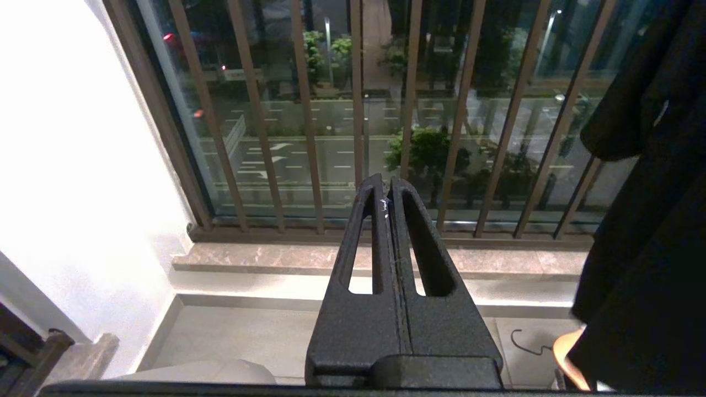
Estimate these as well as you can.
Estimate the distance between the camera and the grey tiled floor at column 249, row 337. Answer in centimeters. Answer: I'd say 123.6 centimeters.
Along the optical axis, what's the offset from the spot at pixel column 242, row 97 to the spot at pixel column 539, row 288 in centimeters? Answer: 27.1 centimeters farther.
Which is at a greater distance from the camera, the spot at pixel column 178, row 204 or the spot at pixel column 544, row 105? Answer: It's the spot at pixel column 178, row 204.
please estimate depth for the spot at pixel column 9, row 269
Answer in centimeters. Answer: Approximately 77.0 centimeters.
depth from camera for the spot at pixel column 531, row 300
Answer in centimeters. Answer: 121.7 centimeters or so.
Tell me how far into the scene the spot at pixel column 378, row 157 sits, measured from the camera. Answer in centimeters. Answer: Roughly 99.8 centimeters from the viewpoint.
Give me the direct distance from the spot at pixel column 544, row 105 to the grey tiled floor at column 249, row 337. Answer in centimeters. Answer: Straight line: 114.7 centimeters.
